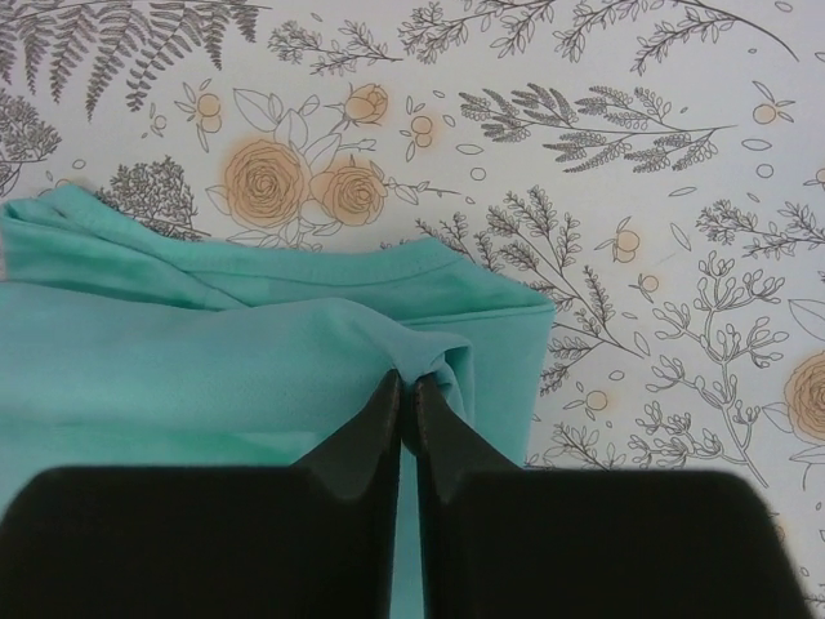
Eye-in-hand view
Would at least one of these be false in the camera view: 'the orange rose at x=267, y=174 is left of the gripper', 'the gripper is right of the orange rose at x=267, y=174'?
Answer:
no
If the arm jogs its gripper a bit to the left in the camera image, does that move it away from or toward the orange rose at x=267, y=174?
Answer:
toward
